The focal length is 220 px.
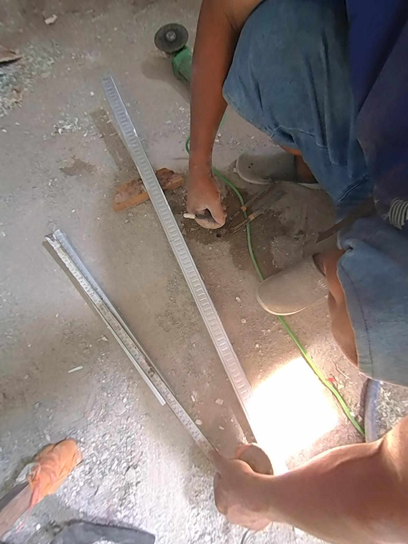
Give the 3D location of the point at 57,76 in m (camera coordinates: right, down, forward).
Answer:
(-0.480, -0.641, 0.705)

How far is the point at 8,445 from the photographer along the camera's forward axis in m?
0.46

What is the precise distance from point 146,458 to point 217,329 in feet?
1.00

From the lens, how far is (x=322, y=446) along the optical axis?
0.46 m

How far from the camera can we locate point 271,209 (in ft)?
1.90

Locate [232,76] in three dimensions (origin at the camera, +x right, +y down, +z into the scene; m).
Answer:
(0.042, -0.287, 0.315)

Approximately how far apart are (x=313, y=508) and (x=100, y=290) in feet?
1.69

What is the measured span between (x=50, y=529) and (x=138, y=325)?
0.41 m

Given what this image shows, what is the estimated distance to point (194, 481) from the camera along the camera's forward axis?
444mm

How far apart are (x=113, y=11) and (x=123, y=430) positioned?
1.31 metres

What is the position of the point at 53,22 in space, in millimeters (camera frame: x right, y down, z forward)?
(-536, -889, 767)

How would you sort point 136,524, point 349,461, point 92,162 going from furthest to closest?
1. point 92,162
2. point 136,524
3. point 349,461

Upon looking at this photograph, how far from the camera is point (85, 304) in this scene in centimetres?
52.6

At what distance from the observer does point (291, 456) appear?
1.496ft

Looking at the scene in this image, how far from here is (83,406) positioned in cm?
47.3

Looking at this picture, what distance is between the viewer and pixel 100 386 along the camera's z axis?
480 millimetres

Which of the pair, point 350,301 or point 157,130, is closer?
point 350,301

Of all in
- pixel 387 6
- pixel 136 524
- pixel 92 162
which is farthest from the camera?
pixel 92 162

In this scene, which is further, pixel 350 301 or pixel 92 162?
pixel 92 162

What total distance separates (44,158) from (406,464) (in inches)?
36.45

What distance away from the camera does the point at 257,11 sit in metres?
0.24

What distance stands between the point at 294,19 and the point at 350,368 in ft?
1.98

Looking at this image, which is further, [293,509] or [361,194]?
[361,194]
